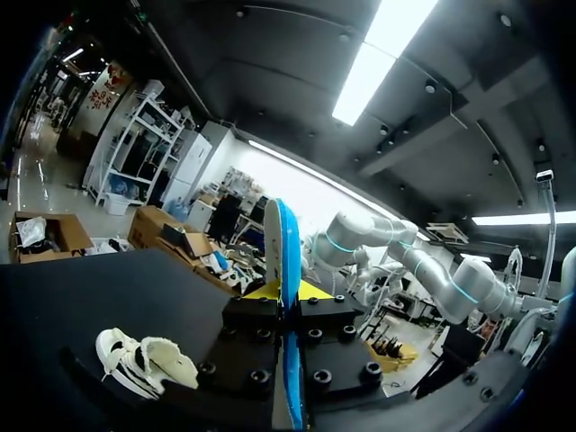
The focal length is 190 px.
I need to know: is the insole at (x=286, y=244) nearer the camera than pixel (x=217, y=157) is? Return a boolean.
True
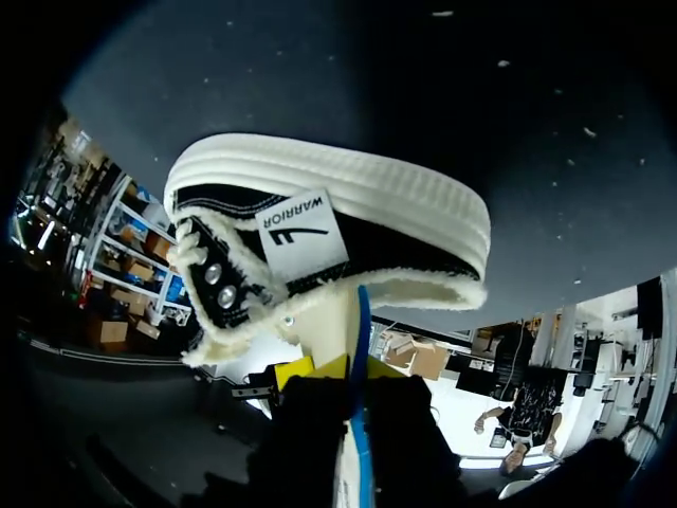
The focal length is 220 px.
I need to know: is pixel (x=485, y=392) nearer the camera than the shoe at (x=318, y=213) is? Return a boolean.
False
